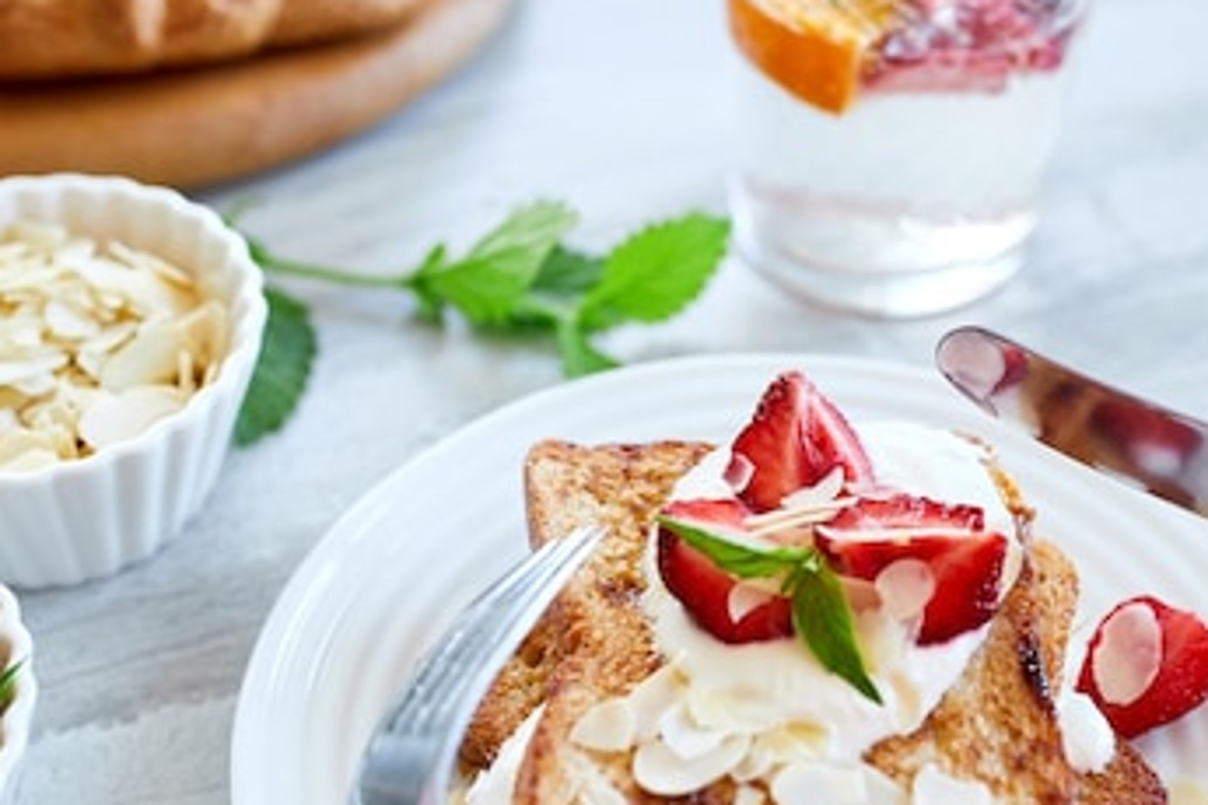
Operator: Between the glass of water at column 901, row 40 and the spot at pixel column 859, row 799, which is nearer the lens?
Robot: The spot at pixel column 859, row 799.
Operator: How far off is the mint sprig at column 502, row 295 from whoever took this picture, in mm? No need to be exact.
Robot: 647 mm.
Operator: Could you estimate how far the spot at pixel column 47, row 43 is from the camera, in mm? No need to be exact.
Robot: 668 mm.
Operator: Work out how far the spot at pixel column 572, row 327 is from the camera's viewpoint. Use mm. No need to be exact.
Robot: 641 mm.
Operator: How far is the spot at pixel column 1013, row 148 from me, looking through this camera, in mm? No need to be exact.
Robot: 642 mm.
